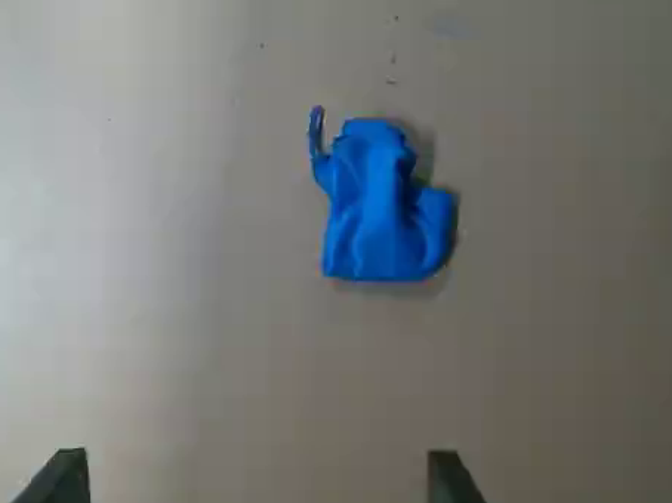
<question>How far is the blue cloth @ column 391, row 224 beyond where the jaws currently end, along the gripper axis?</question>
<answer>0.356 meters</answer>
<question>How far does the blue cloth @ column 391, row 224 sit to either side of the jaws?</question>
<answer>right by 0.093 meters</answer>
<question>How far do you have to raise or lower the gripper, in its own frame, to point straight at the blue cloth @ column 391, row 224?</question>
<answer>up by 0.041 meters</answer>
